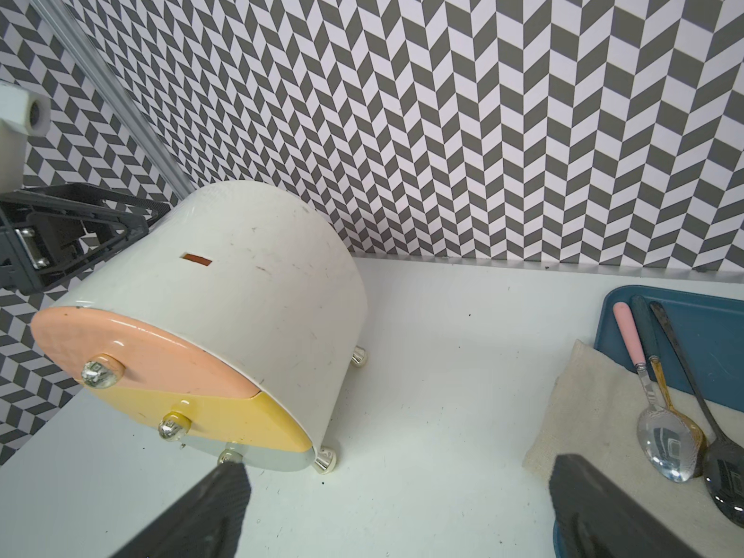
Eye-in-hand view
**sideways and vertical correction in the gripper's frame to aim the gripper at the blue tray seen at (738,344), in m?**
0.360 m to the right, 0.103 m down

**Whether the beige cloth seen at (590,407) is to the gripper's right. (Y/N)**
Y

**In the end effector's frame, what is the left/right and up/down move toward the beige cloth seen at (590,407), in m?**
0.194 m to the right, 0.135 m down

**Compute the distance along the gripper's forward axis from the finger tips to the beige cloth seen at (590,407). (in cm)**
15.2 cm

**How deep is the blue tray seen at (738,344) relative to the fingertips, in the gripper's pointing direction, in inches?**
7.8 in

